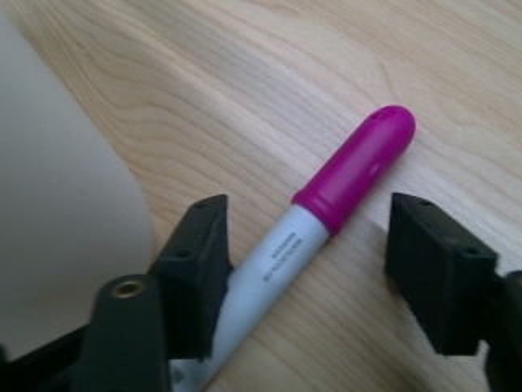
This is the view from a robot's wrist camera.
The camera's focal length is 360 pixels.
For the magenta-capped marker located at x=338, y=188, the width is 13 millimetres.
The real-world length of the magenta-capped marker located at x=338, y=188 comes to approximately 38 millimetres.
